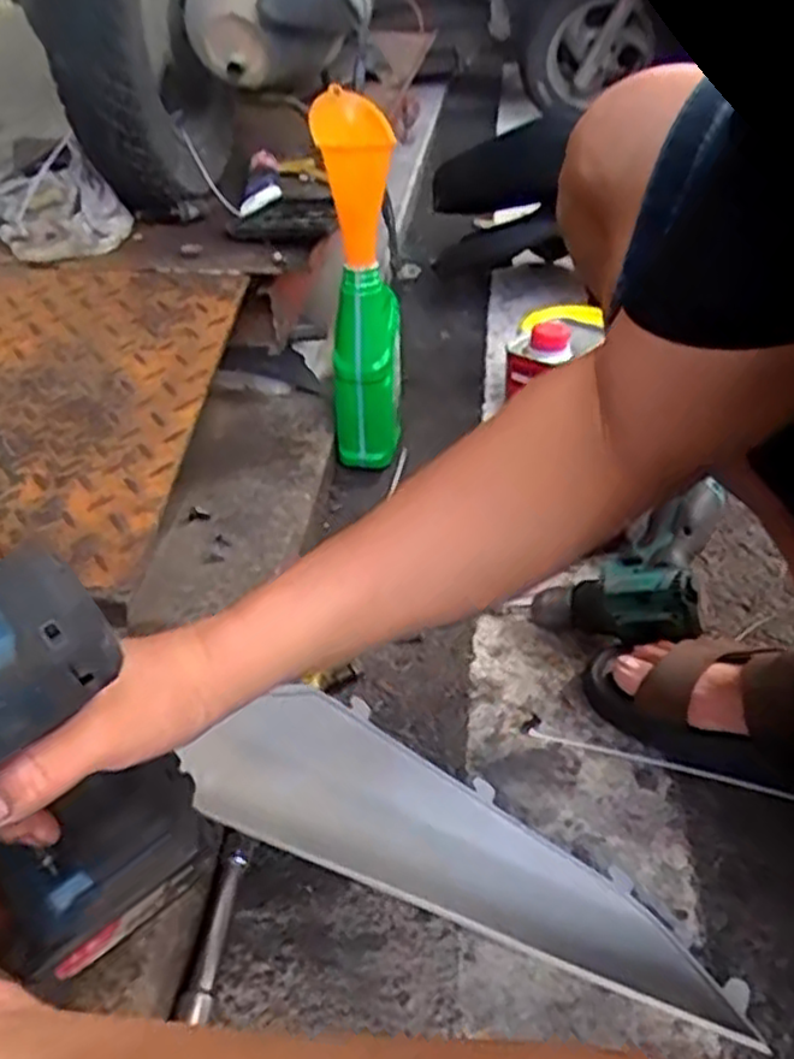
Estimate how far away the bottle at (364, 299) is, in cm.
88.2
